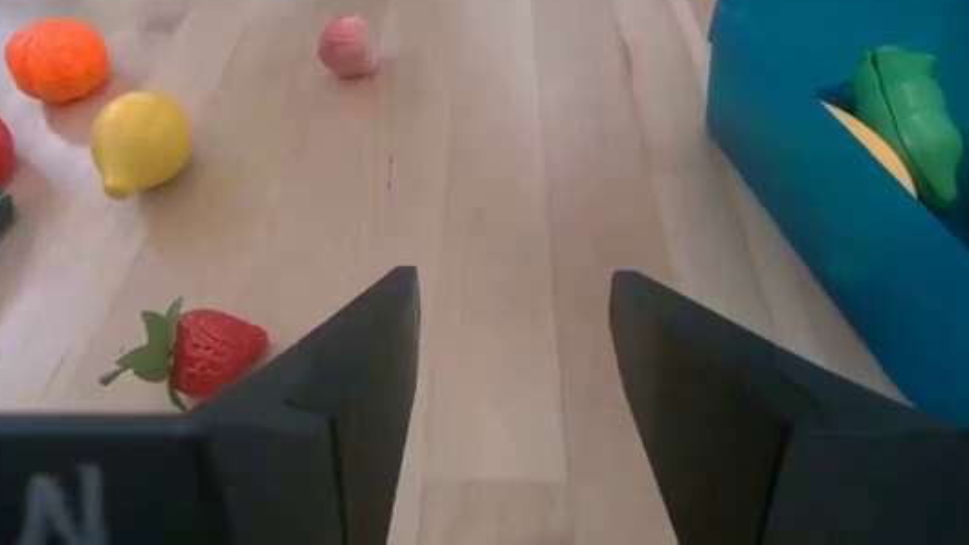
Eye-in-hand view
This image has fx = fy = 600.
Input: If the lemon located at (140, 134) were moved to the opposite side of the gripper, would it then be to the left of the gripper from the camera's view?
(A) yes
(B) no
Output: B
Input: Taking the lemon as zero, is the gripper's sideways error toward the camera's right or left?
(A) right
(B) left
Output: A
